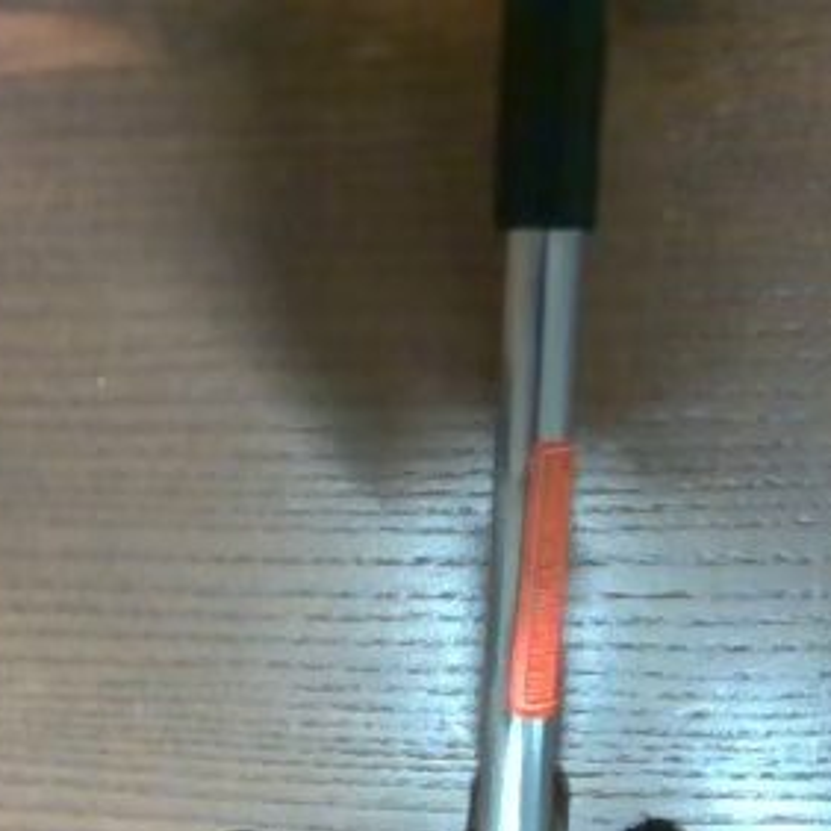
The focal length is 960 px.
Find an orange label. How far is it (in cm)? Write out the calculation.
Pixel: (537, 661)
Edges: (532, 718), (548, 444)
Apparent span = √((548 − 532)² + (718 − 444)²) = 274 px
Physical span ≈ 3.5 cm
Distance = focal length × physical span / apparent span = 960 × 3.5 / 274 = 12.3 cm
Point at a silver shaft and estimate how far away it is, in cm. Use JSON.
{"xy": [517, 782], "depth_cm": 12.5}
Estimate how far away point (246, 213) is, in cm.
13.4
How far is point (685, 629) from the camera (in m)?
0.150
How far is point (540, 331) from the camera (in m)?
0.114
